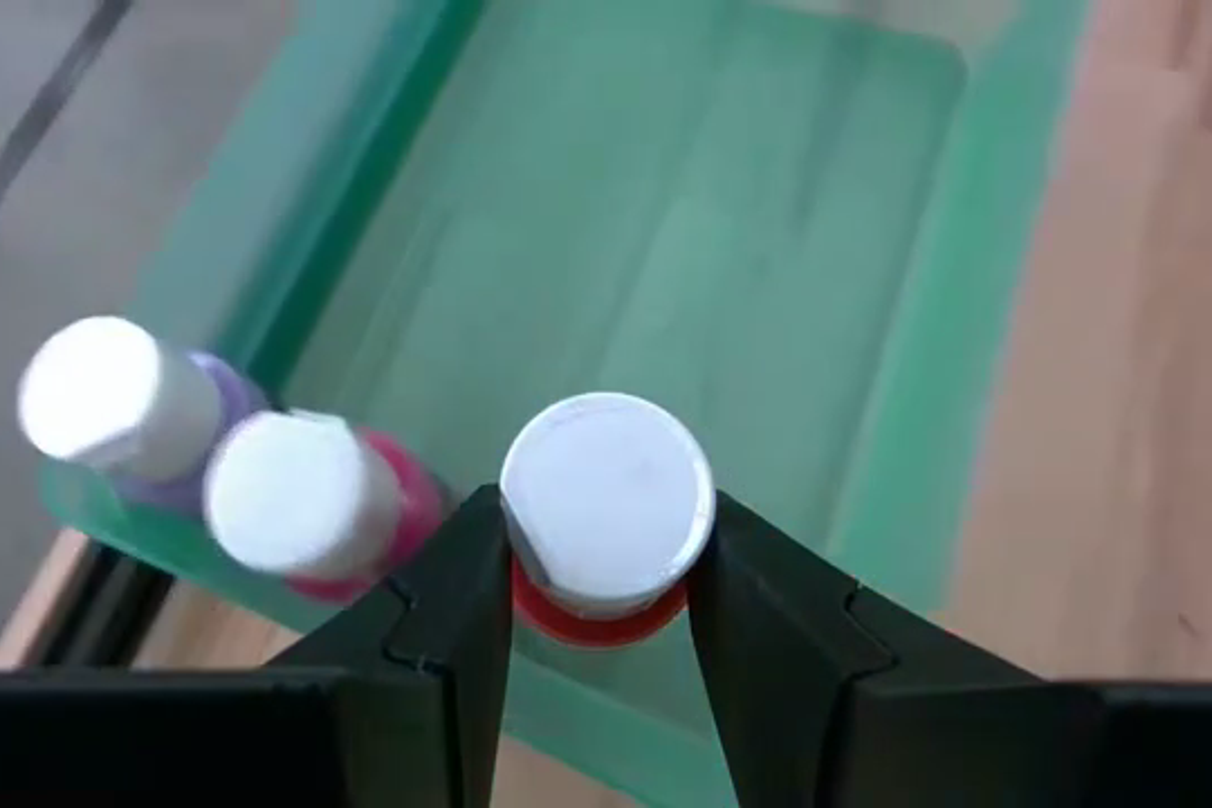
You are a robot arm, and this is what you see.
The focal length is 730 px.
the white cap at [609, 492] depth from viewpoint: 8.8 cm.
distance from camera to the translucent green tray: 23.2 cm.
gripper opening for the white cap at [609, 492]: 2.6 cm.
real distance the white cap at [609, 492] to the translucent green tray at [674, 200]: 16.7 cm.
